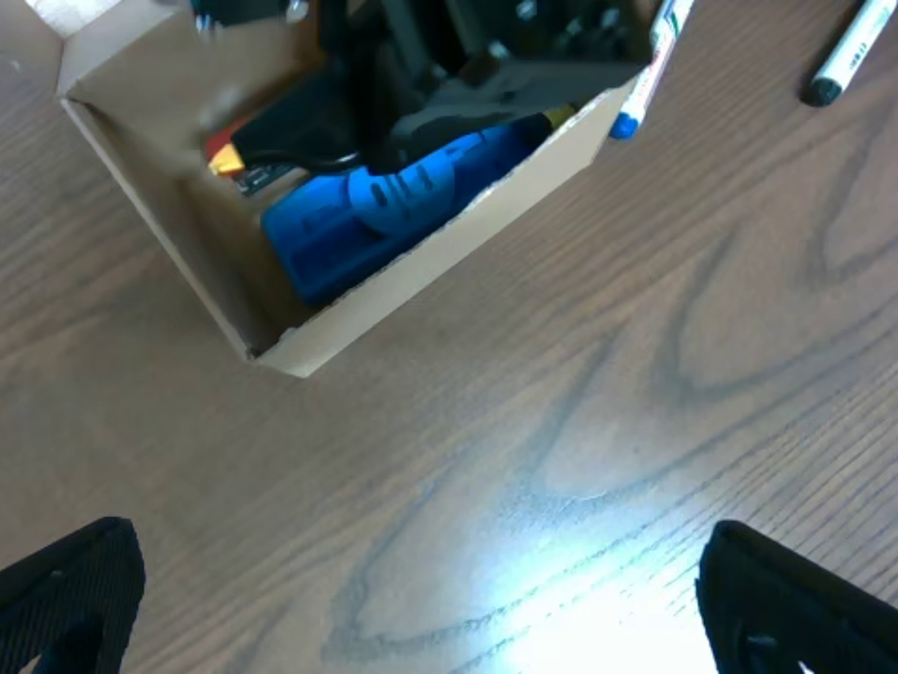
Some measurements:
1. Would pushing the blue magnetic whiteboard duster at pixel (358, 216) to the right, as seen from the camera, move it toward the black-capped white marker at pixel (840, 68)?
Yes.
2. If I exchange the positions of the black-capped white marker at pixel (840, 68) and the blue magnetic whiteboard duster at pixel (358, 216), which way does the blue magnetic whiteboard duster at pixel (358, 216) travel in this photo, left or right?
Right.
